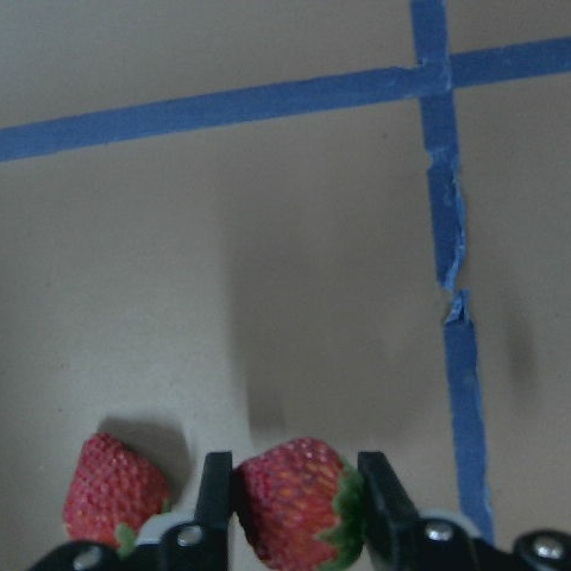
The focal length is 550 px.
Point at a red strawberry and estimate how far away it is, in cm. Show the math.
Position in the image: (118, 488)
Opposite edges: (73, 480), (163, 510)
Span in the image = sqrt((163 - 73)^2 + (510 - 480)^2) = 95 px
Actual span: about 2.8 cm
Distance from the camera = focal length * actual span / span in the image = 550 * 2.8 / 95 = 16.2 cm
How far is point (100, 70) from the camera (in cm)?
16.9
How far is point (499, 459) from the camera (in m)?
0.17
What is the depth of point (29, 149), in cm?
17.3
